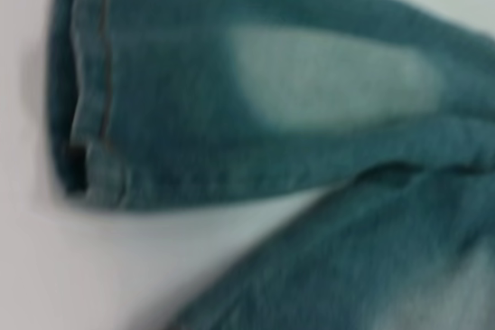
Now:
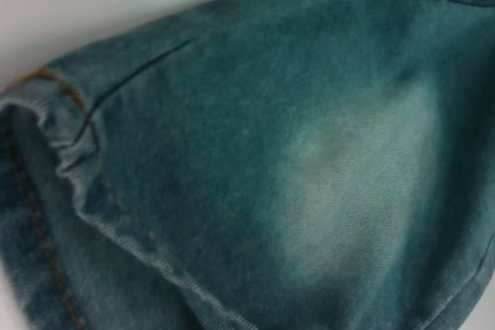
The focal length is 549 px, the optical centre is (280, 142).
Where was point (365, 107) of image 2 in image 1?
[433, 284]
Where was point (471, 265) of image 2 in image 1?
out of view
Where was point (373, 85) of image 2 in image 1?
[437, 261]
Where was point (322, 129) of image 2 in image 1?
[396, 314]
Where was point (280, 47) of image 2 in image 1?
[345, 250]
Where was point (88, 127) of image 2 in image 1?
out of view
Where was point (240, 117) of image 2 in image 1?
[320, 320]
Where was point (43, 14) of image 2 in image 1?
[163, 276]
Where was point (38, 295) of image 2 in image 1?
out of view
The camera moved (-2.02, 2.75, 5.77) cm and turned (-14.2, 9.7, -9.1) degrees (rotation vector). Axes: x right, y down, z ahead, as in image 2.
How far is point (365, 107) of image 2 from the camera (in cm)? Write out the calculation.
In image 1: (433, 284)
Lens distortion: small
With the camera's turn undone = (433, 284) rotated by (14.2, -9.7, 9.1) degrees = (321, 157)
Shift in y = 157 - 107 = 50 px
Pixels from centre = 157 - 142 = 15 px
Depth = (focal length * move down - pixels from centre * move ahead) / shift = (549 * 2.75 - 15 * 5.77) / 50 = (1509.75 - 86.55) / 50 = 1423.2 / 50 = 28.5 cm
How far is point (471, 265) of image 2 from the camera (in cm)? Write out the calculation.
In image 1: out of view, so can't triangulate
Estimated depth ~ 31.2 cm
